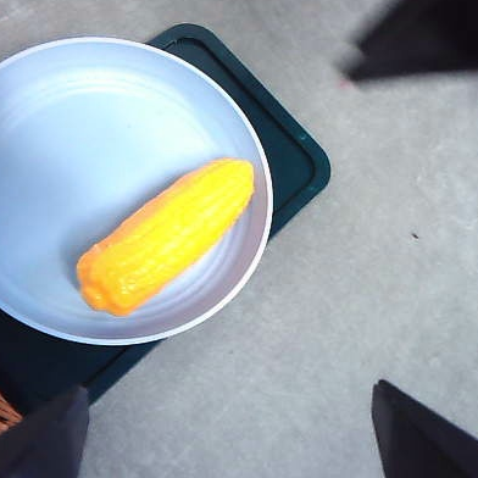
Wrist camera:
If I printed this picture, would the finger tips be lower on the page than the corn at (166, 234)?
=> yes
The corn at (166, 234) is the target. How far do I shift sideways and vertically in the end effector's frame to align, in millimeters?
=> 41 left / 29 down
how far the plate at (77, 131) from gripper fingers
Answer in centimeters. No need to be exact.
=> 30
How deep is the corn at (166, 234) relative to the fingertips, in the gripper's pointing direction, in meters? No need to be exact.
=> 0.22
